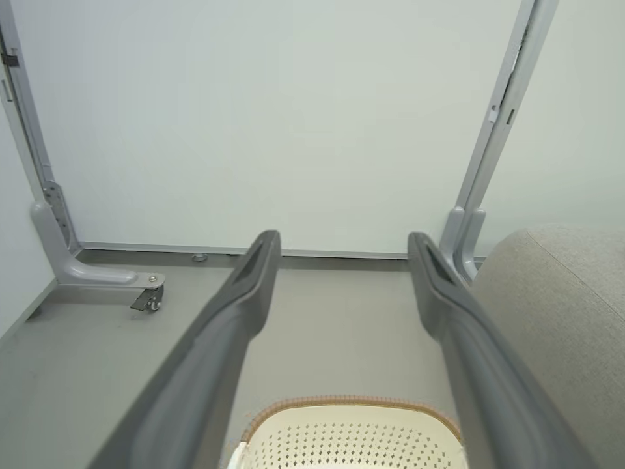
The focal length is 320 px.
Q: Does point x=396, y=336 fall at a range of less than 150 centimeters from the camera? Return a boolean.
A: True
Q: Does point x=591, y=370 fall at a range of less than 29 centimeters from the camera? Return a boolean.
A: False
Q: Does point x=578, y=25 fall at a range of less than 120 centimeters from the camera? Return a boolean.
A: True
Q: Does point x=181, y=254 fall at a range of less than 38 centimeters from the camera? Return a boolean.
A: False
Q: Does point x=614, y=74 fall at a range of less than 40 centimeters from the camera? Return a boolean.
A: False
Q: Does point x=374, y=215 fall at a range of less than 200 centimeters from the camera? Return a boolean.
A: True
